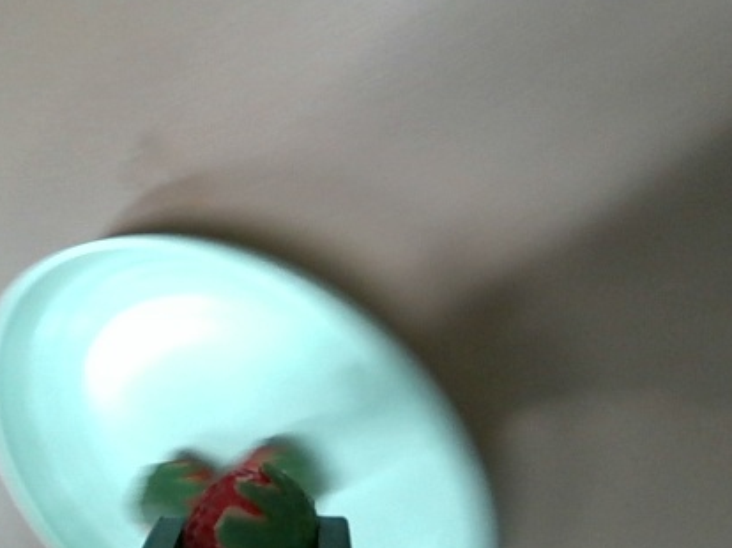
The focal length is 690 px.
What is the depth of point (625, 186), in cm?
17.2
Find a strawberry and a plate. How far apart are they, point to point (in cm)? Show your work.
Strawberry: at (253, 524), depth ≈ 14.1 cm
Plate: at (135, 350), depth ≈ 25.5 cm
Difference in the image plane ≈ 5.7 cm
Depth difference = 25.5 − 14.1 = 11.4 cm
Distance = √(difference in the image plane² + depth difference²) = √(5.7² + 11.4²) = 12.7 cm
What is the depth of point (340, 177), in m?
0.200
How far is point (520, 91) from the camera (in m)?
0.172
